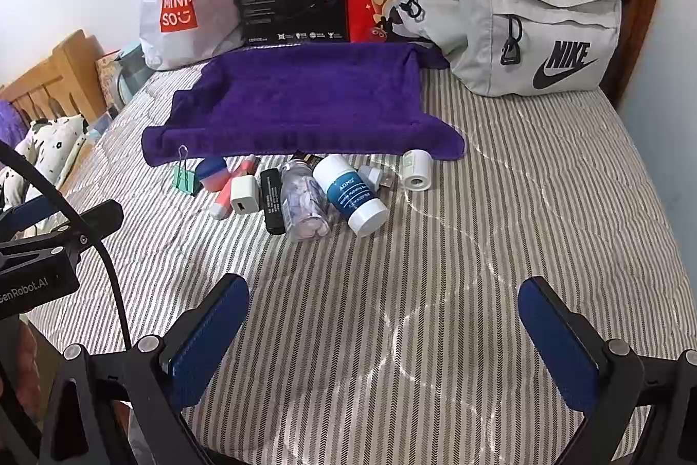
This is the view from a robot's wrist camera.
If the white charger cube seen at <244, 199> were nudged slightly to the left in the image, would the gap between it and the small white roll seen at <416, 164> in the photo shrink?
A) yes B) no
B
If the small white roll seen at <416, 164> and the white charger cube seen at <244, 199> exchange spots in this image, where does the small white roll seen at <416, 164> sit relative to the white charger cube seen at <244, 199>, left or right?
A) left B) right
A
